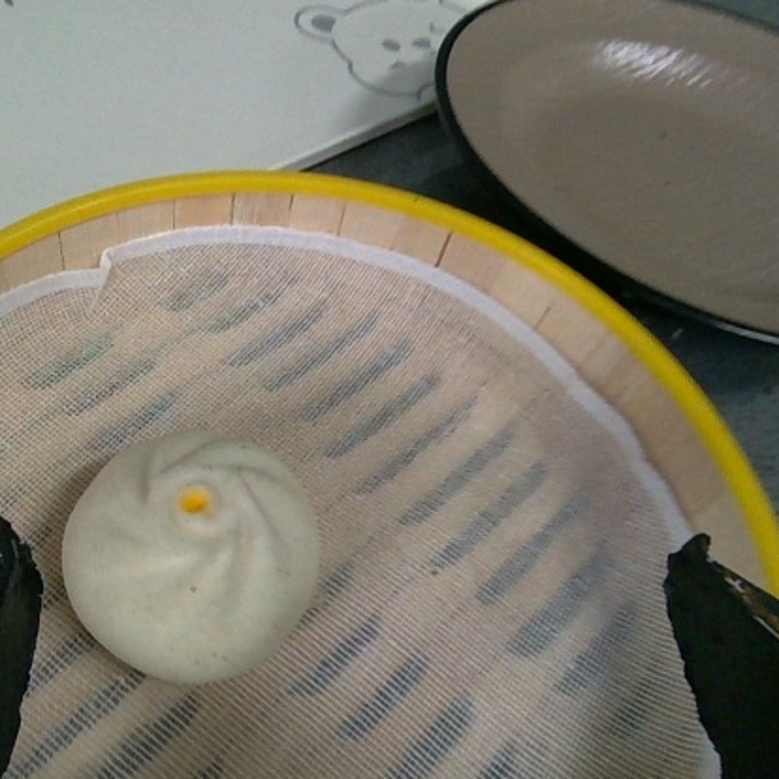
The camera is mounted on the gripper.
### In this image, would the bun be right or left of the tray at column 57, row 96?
right

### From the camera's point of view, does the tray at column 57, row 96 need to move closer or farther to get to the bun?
closer

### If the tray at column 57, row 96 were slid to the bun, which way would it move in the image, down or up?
down

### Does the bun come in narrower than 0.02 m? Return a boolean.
false

